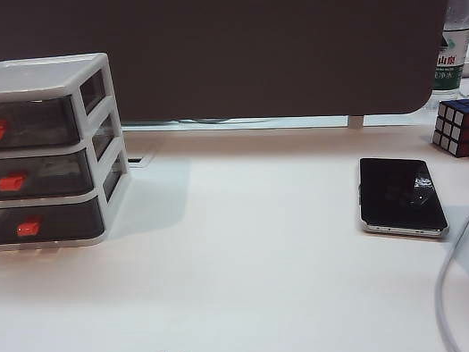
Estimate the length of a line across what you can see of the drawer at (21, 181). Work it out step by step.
True span ~ 4.0 cm
Edge pixels: (19, 158), (23, 199)
Apparent span = sqrt((23 - 19)**2 + (199 - 158)**2) = 41 px
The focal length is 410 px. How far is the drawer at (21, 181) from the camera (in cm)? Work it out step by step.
Distance = focal length * true span / apparent span = 410 * 4.0 / 41 = 40.0 cm
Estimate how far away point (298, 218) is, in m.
0.42
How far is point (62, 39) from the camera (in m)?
0.64
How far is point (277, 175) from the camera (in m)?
0.52
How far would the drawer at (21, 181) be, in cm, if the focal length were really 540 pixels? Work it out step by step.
Distance = focal length * true span / apparent span = 540 * 4.0 / 41 = 52.7 cm
